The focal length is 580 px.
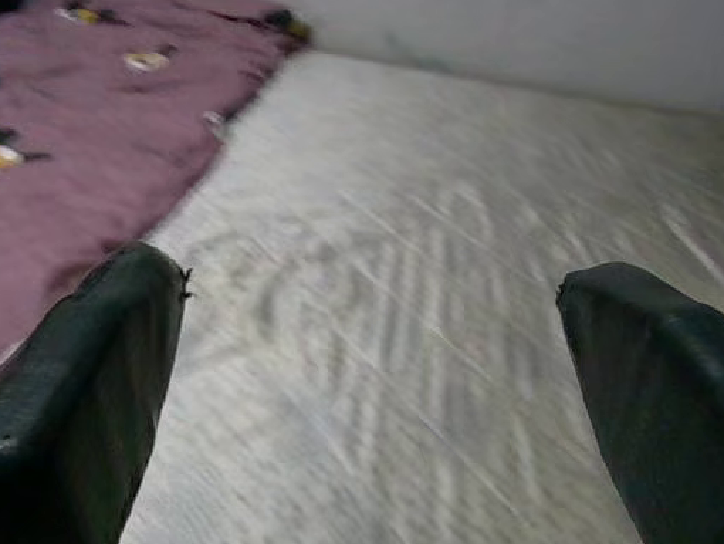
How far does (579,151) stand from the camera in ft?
3.78

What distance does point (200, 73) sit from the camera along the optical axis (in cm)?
109.3

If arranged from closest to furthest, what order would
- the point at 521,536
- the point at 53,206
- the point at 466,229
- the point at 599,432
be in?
the point at 599,432 < the point at 521,536 < the point at 53,206 < the point at 466,229

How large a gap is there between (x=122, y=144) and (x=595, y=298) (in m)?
0.88

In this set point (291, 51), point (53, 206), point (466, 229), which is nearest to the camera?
point (53, 206)

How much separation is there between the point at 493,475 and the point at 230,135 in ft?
2.29

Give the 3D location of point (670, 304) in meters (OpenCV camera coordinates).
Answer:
(0.041, 0.004, 0.081)

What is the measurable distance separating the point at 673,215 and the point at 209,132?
77.7cm

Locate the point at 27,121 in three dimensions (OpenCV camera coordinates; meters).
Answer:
(-0.522, -0.234, 0.870)

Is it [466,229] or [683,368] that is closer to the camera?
[683,368]

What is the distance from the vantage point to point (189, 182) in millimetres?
825

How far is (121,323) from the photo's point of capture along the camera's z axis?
0.07 metres

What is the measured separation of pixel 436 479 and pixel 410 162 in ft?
2.00

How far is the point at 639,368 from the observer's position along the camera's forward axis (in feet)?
0.27

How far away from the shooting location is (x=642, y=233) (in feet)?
3.05

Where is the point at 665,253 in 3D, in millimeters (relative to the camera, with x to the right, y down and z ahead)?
(448, -28, 893)

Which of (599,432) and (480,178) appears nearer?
(599,432)

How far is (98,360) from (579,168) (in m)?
1.13

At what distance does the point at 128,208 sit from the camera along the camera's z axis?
0.72 metres

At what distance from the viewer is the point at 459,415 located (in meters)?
0.57

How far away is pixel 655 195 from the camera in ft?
3.42

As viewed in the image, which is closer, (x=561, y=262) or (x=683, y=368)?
(x=683, y=368)

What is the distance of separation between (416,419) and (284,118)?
0.69 meters
